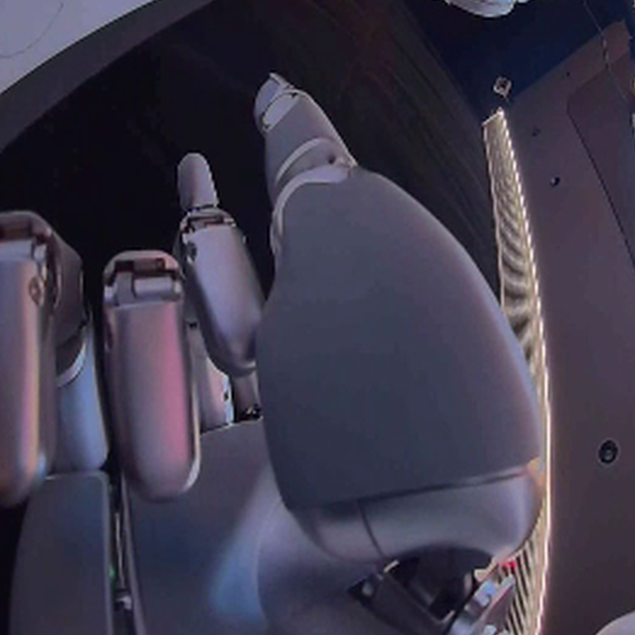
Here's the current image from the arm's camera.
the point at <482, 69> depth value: 2.05 metres.
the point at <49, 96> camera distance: 0.21 metres.
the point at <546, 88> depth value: 1.95 metres.
